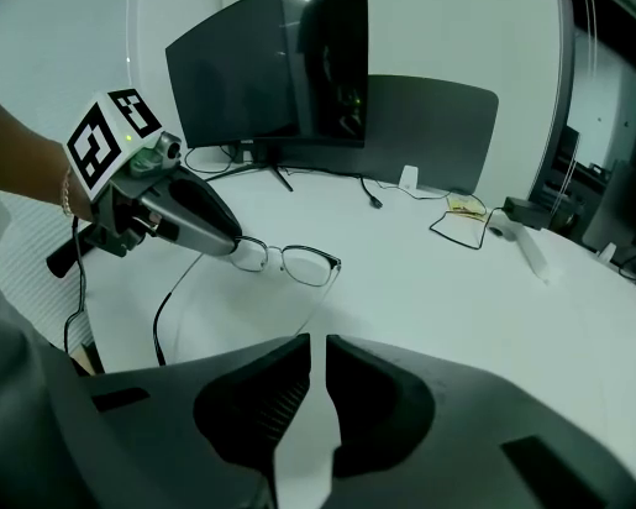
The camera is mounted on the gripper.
what depth is the point at (297, 188) at
A) 9 centimeters
B) 20 centimeters
C) 44 centimeters
C) 44 centimeters
Please estimate how far the point at (266, 241) lies from the point at (476, 263).
A) 32 centimeters
B) 68 centimeters
A) 32 centimeters
Find the distance between the point at (205, 315) and the point at (224, 125).
A) 52 centimeters
B) 31 centimeters
A) 52 centimeters
Now find how far the point at (297, 188) is from the point at (453, 300).
A) 39 centimeters
B) 21 centimeters
C) 139 centimeters
D) 74 centimeters
A) 39 centimeters
